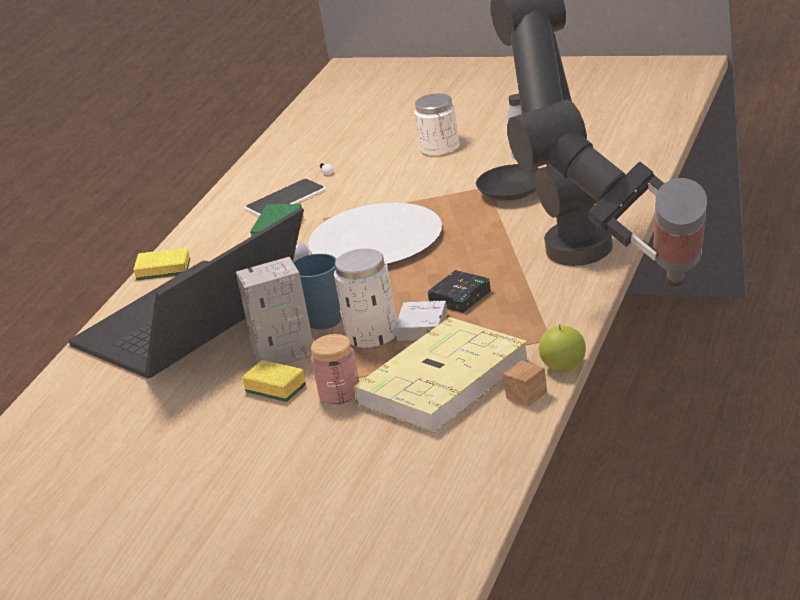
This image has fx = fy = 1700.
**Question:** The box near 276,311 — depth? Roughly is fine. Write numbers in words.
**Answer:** Two hundred seventy-nine centimetres

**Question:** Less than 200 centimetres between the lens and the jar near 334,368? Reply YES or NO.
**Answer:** NO

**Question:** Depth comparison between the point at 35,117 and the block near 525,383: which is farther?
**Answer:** The point at 35,117

